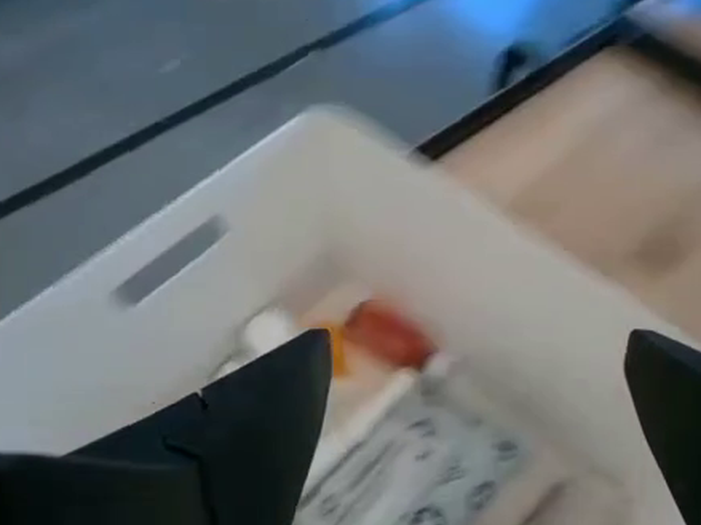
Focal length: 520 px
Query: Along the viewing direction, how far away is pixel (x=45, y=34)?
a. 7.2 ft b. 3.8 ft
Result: a
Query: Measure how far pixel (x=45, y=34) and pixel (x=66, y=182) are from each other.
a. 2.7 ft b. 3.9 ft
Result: a
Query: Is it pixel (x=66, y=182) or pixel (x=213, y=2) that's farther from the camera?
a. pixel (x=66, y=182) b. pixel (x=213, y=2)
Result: b
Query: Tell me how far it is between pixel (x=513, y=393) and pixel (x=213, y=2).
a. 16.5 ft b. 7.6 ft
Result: b
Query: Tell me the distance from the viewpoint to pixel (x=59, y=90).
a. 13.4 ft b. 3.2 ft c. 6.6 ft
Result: c
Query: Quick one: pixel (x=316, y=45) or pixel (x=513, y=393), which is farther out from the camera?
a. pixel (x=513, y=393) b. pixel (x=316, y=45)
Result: b
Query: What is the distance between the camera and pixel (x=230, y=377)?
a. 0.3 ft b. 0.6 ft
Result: a
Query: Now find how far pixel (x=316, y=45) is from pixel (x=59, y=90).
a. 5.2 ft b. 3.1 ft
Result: b
